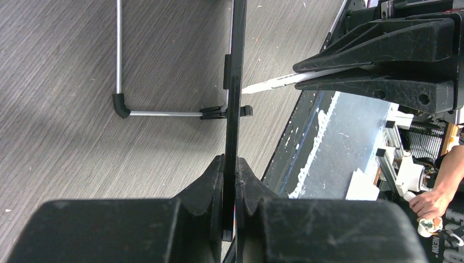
[INFO] gap fingertips the white marker at (292, 79): 12.5 cm
